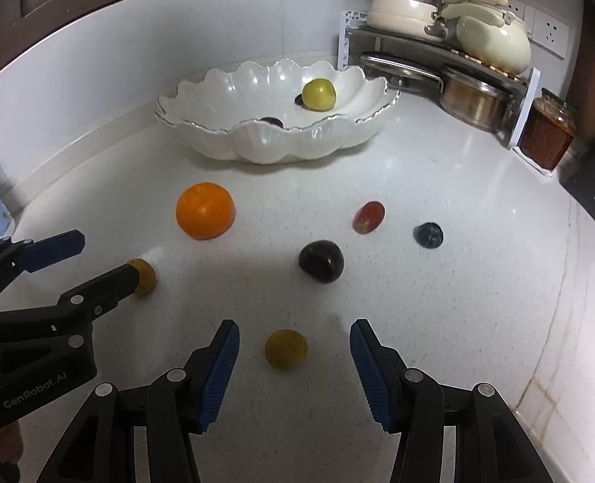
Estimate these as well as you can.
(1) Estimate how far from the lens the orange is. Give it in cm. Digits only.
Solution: 18
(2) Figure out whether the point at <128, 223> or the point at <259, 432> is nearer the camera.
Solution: point at <259, 432>
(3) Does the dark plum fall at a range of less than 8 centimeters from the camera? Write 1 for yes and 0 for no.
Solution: 0
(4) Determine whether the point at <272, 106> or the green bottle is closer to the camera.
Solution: no green bottle in view
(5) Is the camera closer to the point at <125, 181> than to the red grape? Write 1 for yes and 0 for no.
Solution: 0
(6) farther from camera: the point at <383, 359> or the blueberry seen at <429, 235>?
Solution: blueberry seen at <429, 235>
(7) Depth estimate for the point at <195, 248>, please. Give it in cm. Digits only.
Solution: 19
